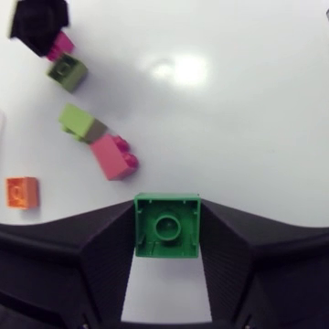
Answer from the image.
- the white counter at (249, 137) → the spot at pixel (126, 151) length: 4.3 inches.
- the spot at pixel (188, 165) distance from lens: 7.0 inches.
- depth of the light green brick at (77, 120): 6.2 inches.
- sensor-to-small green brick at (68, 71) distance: 6.9 inches.
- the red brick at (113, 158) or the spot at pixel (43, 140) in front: The red brick at (113, 158).
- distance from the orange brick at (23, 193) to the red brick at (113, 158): 4.3 inches.
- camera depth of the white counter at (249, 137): 6.8 inches.
